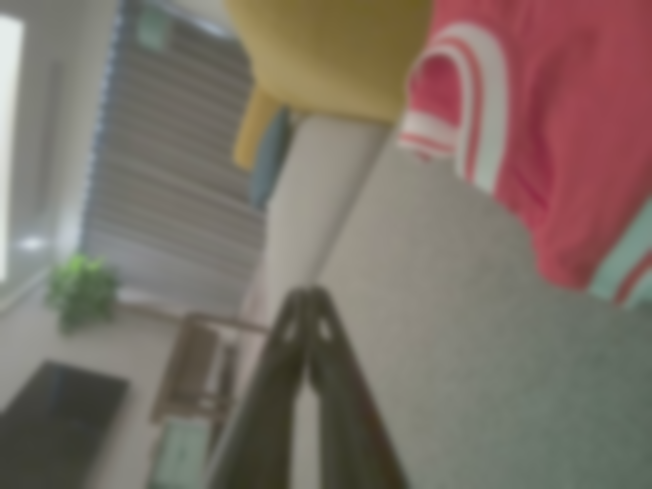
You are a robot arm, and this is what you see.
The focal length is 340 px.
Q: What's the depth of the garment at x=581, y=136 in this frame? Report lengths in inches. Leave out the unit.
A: 4.7
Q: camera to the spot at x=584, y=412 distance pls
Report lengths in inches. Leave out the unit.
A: 5.1
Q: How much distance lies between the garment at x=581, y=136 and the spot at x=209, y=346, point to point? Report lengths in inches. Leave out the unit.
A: 53.2
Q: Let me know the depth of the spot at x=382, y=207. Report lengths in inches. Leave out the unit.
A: 13.7
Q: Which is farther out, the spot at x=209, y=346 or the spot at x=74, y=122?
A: spot at x=74, y=122
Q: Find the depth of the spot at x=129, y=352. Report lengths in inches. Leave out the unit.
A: 122.1
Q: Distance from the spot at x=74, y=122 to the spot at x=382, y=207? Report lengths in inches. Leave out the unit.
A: 164.0
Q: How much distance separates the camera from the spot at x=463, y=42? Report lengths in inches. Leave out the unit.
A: 6.6
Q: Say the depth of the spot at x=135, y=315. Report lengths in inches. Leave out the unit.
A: 137.9
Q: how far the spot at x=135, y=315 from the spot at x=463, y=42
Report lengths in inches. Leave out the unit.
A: 160.5
